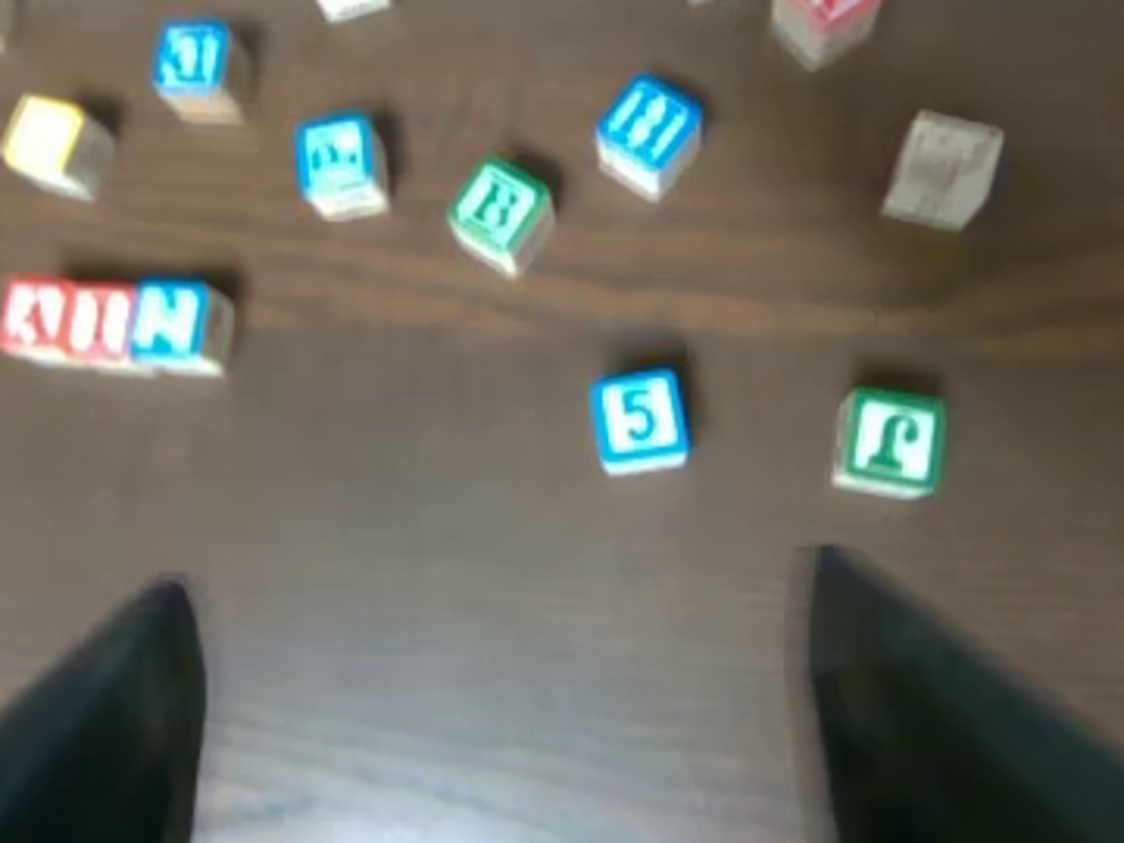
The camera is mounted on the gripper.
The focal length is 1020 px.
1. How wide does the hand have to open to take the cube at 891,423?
3.4 centimetres
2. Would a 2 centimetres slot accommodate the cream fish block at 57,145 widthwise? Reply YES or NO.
NO
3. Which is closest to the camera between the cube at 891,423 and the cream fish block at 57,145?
The cube
